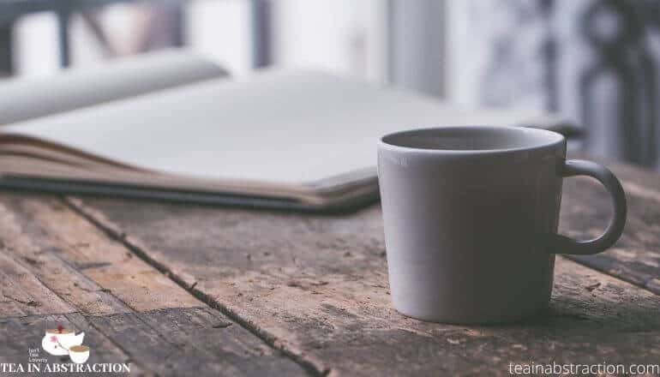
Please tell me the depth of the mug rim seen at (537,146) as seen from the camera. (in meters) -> 0.626
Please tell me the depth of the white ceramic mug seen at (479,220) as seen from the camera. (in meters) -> 0.624
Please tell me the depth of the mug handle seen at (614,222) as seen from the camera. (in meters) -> 0.644
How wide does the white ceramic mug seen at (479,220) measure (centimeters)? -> 9.3
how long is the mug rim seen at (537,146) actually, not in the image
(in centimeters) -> 8.8
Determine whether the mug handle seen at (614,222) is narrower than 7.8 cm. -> yep
